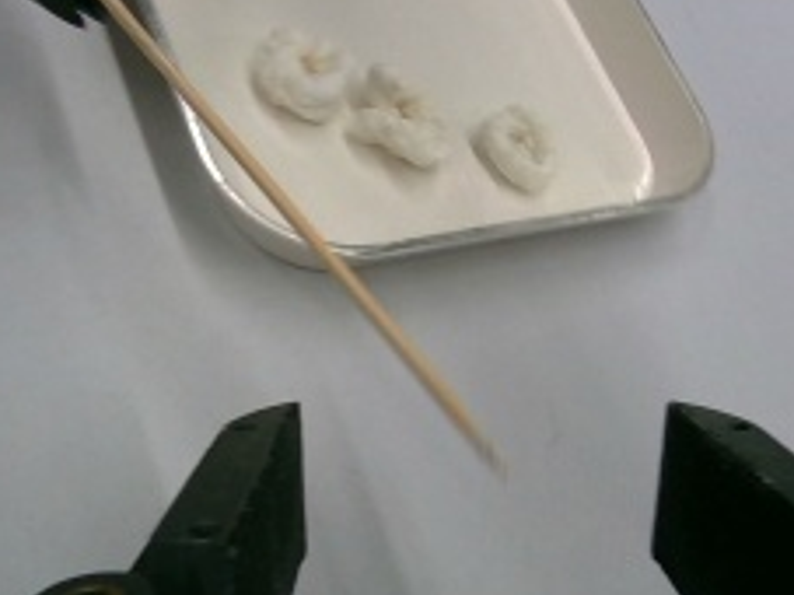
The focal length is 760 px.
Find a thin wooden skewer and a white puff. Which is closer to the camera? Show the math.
Thin wooden skewer: at (176, 78), depth: about 15.3 cm
White puff: at (299, 64), depth: about 18.2 cm
Compare the depths: 15.3 < 18.2
Closer: thin wooden skewer
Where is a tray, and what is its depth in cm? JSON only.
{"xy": [557, 50], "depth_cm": 23.6}
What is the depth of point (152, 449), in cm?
14.6
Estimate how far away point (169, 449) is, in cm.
14.8
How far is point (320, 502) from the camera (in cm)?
15.5
